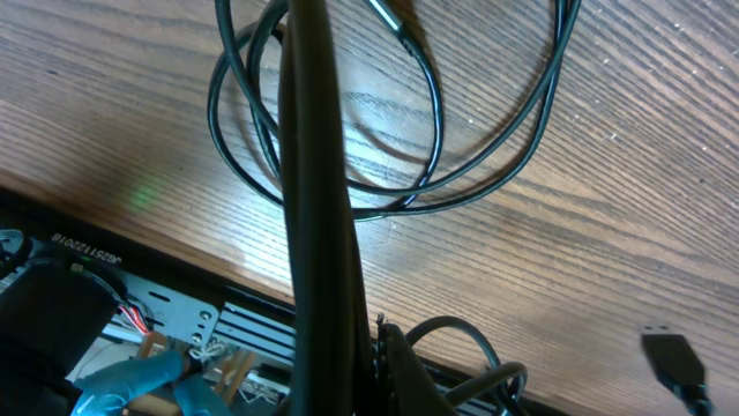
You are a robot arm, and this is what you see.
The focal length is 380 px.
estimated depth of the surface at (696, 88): 16.2 centimetres.
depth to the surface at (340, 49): 17.2 centimetres.
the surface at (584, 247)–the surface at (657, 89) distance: 10.0 centimetres.
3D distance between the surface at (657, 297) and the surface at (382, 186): 19.9 centimetres.
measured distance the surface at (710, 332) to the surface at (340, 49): 31.3 centimetres.
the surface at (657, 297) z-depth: 24.7 centimetres.
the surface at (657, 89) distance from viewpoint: 16.4 centimetres.
